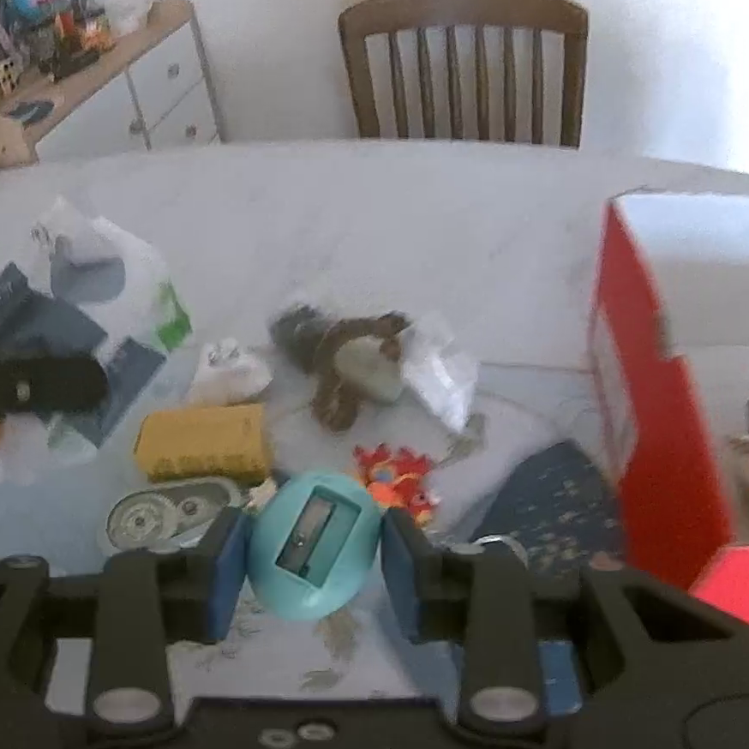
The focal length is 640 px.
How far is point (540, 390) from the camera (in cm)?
36.4
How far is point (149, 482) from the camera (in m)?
0.35
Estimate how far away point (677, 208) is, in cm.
30.1
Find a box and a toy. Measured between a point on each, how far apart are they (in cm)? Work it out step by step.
Box: at (719, 296), depth ≈ 33.3 cm
Toy: at (396, 478), depth ≈ 32.2 cm
Offset across the image ≈ 22.8 cm
Depth offset = 33.3 − 32.2 = 1.1 cm
Distance = √(offset across the image² + depth offset²) = √(22.8² + 1.1²) = 22.8 cm
